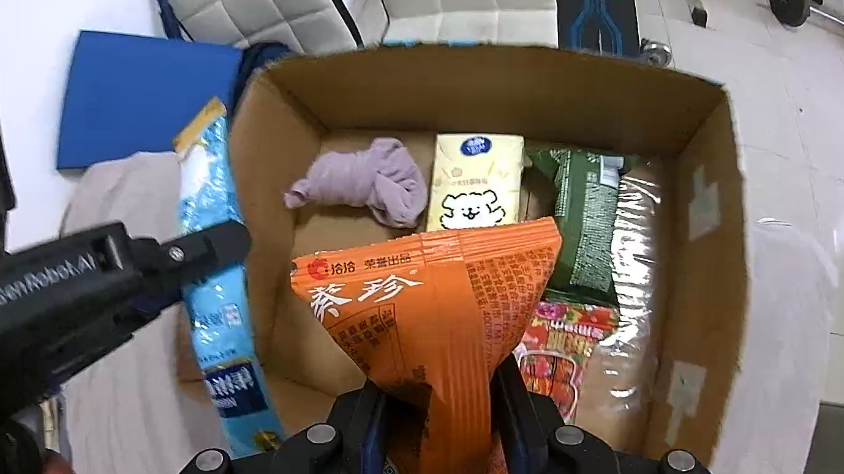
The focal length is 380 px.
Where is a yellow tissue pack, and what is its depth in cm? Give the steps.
Pixel: (478, 188)
Opposite edges: (431, 180), (521, 186)
Apparent span = sqrt((521 - 431)^2 + (186 - 180)^2) = 90 px
Actual span ≈ 6.2 cm
Distance from the camera = focal length * actual span / apparent span = 380 * 6.2 / 90 = 26.2 cm
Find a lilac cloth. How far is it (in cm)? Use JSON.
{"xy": [367, 181], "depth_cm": 27.4}
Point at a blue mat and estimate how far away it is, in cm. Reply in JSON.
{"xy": [141, 96], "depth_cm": 52.2}
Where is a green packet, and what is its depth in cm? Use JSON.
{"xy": [588, 218], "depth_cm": 22.4}
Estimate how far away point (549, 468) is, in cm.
6.6
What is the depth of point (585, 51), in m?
0.186
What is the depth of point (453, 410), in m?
0.086
